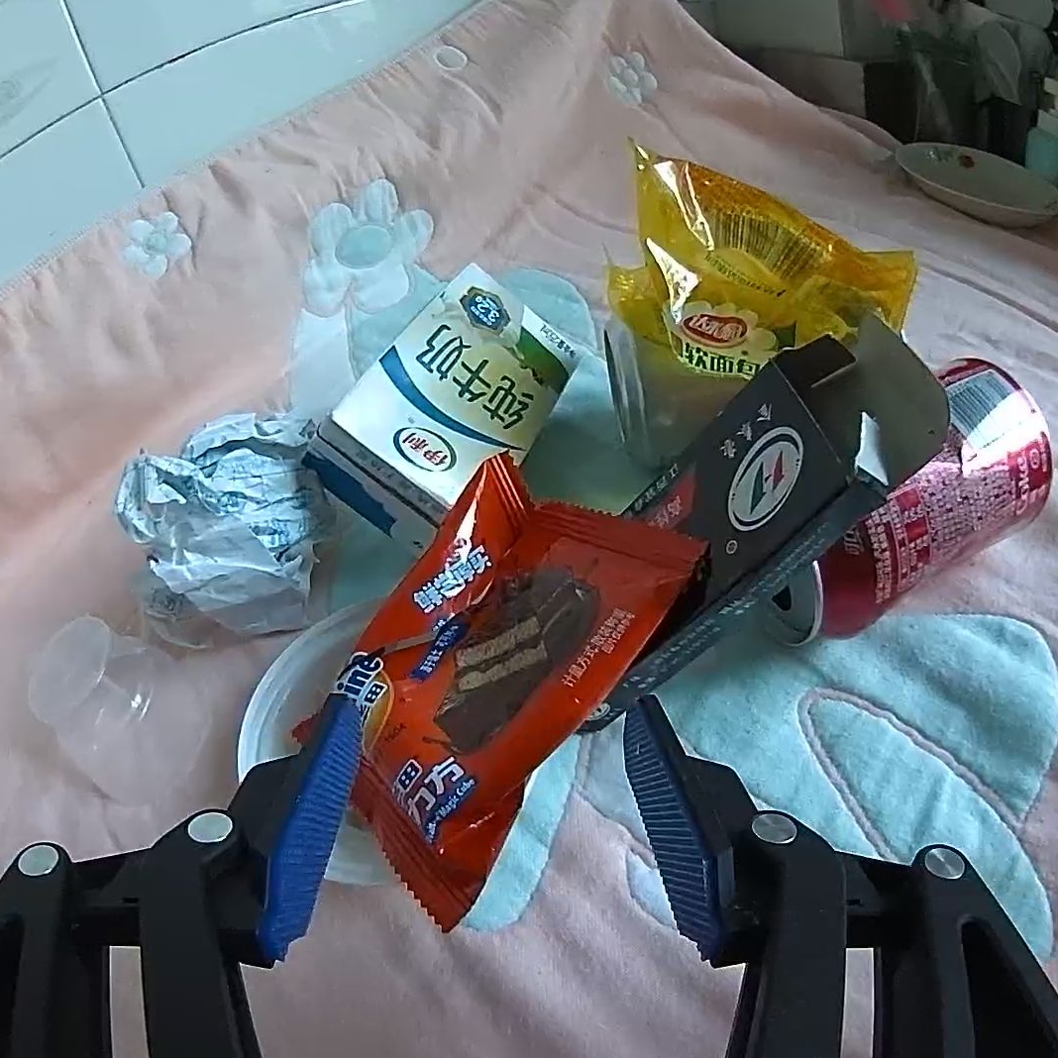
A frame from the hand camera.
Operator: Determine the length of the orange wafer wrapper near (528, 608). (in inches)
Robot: It comes to about 4.0 in.
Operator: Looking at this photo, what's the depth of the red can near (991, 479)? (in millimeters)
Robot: 128 mm or so.
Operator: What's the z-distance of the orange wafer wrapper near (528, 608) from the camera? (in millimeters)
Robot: I'd say 151 mm.
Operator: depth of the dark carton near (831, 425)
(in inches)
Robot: Around 4.4 in.
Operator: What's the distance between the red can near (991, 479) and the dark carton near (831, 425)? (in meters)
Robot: That's roughly 0.072 m.
